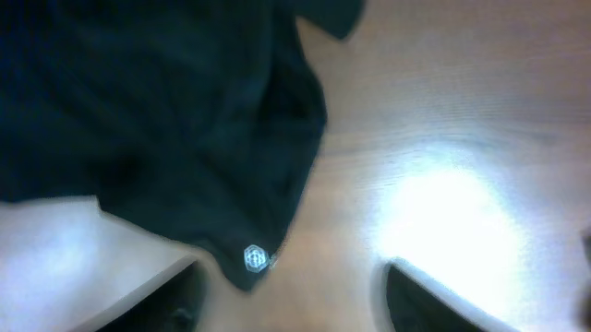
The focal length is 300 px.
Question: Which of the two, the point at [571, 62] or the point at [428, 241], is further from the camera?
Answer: the point at [428, 241]

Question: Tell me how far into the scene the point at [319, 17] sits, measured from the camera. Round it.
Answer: 22 centimetres

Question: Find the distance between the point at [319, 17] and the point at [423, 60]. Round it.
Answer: 9 centimetres

